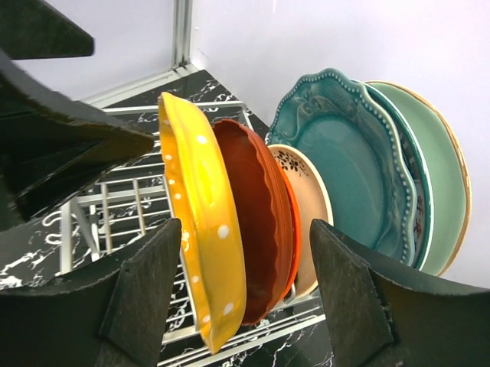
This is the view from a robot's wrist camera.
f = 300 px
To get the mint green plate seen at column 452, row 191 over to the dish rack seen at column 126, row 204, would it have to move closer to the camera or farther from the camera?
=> farther
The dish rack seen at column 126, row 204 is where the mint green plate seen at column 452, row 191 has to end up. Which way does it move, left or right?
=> left
